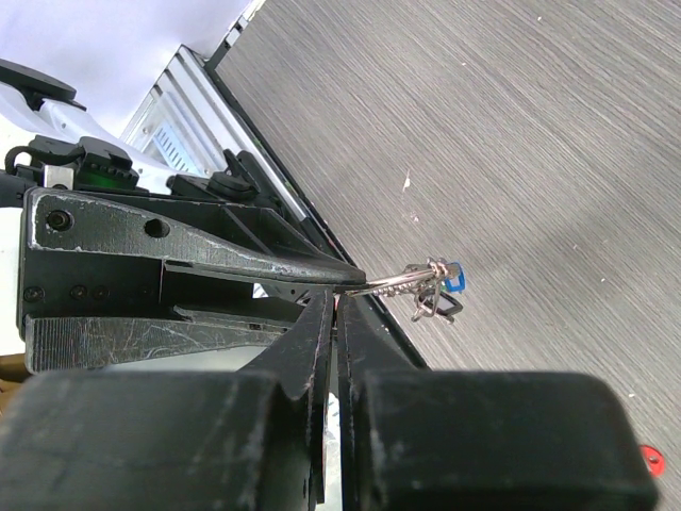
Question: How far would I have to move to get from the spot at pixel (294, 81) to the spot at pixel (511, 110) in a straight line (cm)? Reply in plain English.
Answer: Roughly 25.9 centimeters in a straight line.

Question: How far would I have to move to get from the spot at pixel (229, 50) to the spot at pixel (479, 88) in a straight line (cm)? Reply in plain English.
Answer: Roughly 34.9 centimeters in a straight line.

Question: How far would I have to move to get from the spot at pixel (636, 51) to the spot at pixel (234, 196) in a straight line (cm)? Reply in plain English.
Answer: Roughly 36.9 centimeters in a straight line.

